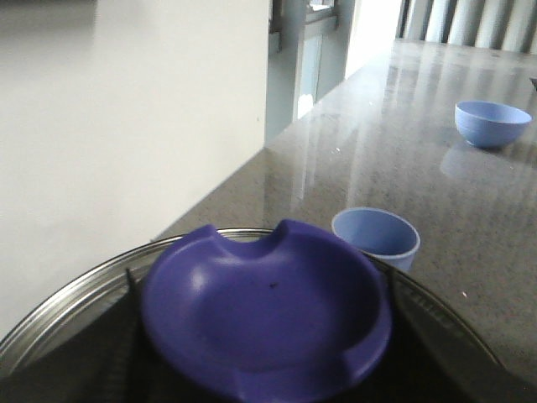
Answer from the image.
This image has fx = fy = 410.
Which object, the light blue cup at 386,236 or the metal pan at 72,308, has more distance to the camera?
light blue cup
